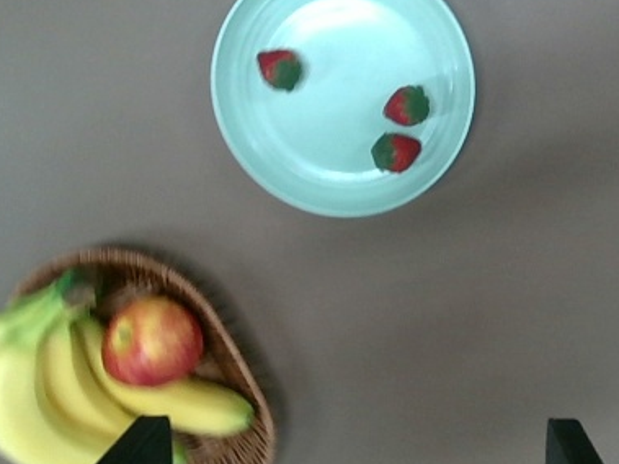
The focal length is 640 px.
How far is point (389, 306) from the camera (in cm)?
55.1
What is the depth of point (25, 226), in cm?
55.0
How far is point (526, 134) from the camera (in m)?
0.500
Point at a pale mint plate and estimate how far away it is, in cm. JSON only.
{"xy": [369, 30], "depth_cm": 48.0}
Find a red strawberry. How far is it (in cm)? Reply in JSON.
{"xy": [394, 151], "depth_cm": 48.3}
